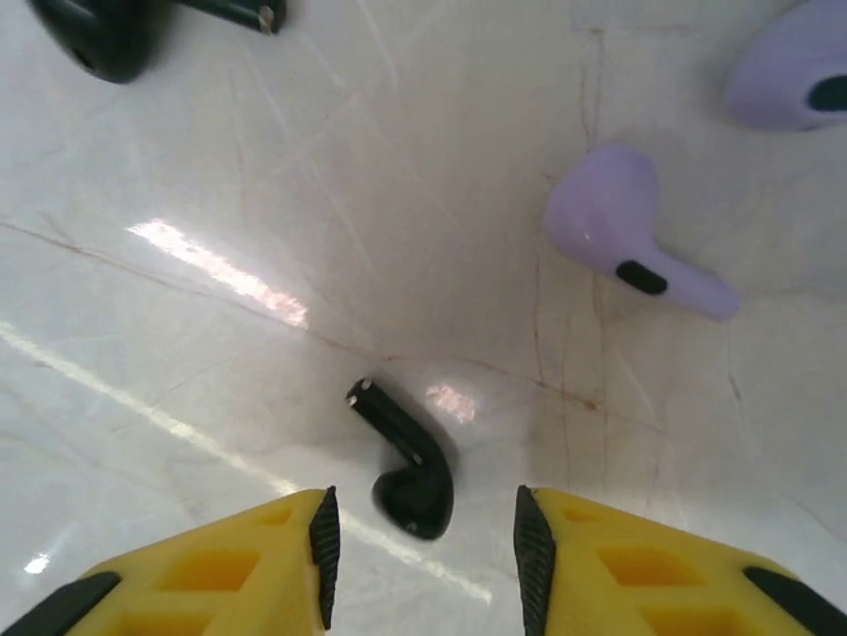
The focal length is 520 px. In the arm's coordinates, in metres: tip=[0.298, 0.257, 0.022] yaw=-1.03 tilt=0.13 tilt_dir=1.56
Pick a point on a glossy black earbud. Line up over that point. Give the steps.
Glossy black earbud: pixel (107, 33)
Spot straight below the gripper: (429, 489)
Gap right in the picture: about -0.042 m
Gap up in the picture: about 0.078 m
Picture right, in the arm's axes = (cos(yaw), sin(yaw)) = (cos(-1.03), sin(-1.03)) = (0.515, -0.857)
Picture up, in the arm's axes = (-sin(yaw), cos(yaw)) = (0.857, 0.515)
Move = gap right * picture right + gap up * picture up = -0.042 * (0.515, -0.857) + 0.078 * (0.857, 0.515) = (0.045, 0.076) m
New position = tip + move = (0.298, 0.257) + (0.045, 0.076) = (0.343, 0.333) m
Length of the move = sqrt(0.045^2 + 0.076^2) = 0.088 m
Lined up to begin with (within 0.02 m)? 0.088 >= 0.02, so no
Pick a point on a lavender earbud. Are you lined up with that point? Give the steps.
Lavender earbud: pixel (604, 206)
Spot straight below the gripper: (429, 489)
Gap right in the picture: about 0.025 m
Gap up in the picture: about 0.055 m
Picture right, in the arm's axes = (cos(yaw), sin(yaw)) = (cos(-1.03), sin(-1.03)) = (0.515, -0.857)
Picture up, in the arm's axes = (-sin(yaw), cos(yaw)) = (0.857, 0.515)
Move = gap right * picture right + gap up * picture up = 0.025 * (0.515, -0.857) + 0.055 * (0.857, 0.515) = (0.060, 0.007) m
New position = tip + move = (0.298, 0.257) + (0.060, 0.007) = (0.358, 0.264) m
Length of the move = sqrt(0.060^2 + 0.007^2) = 0.060 m
Lined up (within 0.02 m)? 0.060 >= 0.02, so no
